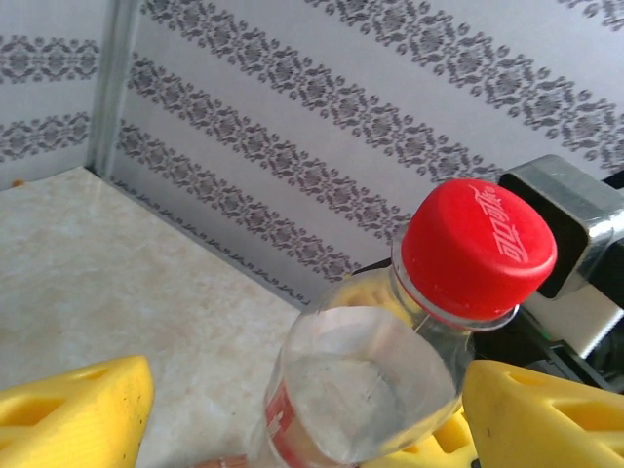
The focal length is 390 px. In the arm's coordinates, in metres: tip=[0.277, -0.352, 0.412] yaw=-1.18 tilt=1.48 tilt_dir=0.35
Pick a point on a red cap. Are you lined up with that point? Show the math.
Red cap: pixel (478, 249)
Spot straight below the gripper: below the picture
Offset right in the picture ≈ 0.015 m
Offset up in the picture ≈ 0.002 m
Picture right, in the arm's axes = (cos(yaw), sin(yaw)) = (cos(-1.18), sin(-1.18)) = (0.381, -0.925)
Picture up, in the arm's axes = (-sin(yaw), cos(yaw)) = (0.925, 0.381)
Move = offset right × picture right + offset up × picture up = 0.015 × (0.381, -0.925) + 0.002 × (0.925, 0.381) = (0.008, -0.013) m
Goal = tip + move = (0.277, -0.352) + (0.008, -0.013) = (0.285, -0.365) m
Length of the move = √(0.008² + (-0.013)²) = 0.015 m
Lined up (within 0.02 m)? 0.015 < 0.02, so yes
